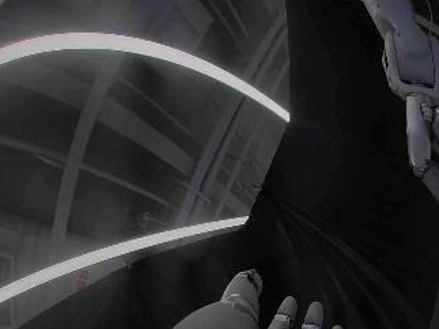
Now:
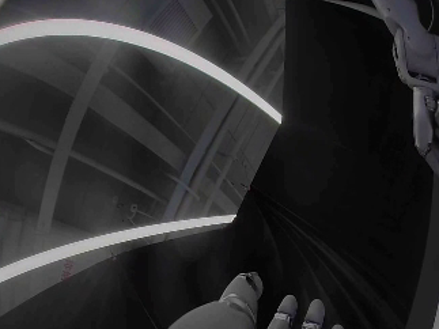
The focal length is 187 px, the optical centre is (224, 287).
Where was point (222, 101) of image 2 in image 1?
[228, 103]
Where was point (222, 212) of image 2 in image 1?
[234, 215]
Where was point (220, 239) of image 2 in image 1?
[234, 242]
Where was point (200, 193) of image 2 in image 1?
[211, 197]
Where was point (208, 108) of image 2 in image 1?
[215, 111]
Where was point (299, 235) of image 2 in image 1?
[314, 233]
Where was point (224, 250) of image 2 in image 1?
[239, 253]
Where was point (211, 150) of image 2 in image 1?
[220, 153]
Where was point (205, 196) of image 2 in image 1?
[217, 200]
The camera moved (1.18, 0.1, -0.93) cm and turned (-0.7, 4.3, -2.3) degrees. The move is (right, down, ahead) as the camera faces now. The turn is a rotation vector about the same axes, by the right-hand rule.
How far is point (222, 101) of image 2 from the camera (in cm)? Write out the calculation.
In image 1: (228, 103)
Lens distortion: small
Corrected for the turn = (228, 103) rotated by (0.7, -4.3, 2.3) degrees = (221, 99)
Disparity in y = 99 - 101 = -2 px, too small to triangulate
Estimated depth ≈ 249.8 cm
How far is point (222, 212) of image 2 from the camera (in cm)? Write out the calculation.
In image 1: (234, 215)
Lens distortion: too large to triangulate
Estimated depth ≈ 384.4 cm
